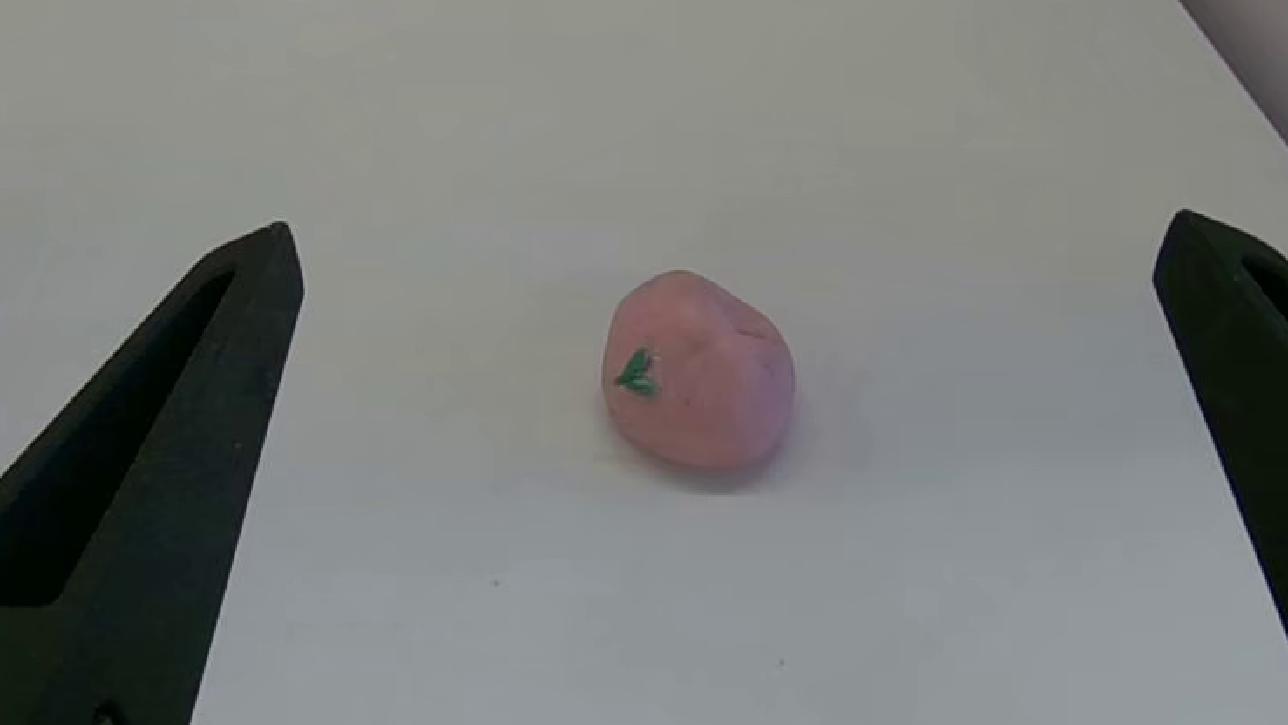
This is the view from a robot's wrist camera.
For the peach, the width is 57 mm.
From the viewpoint of this photo, the peach is 307 mm away.
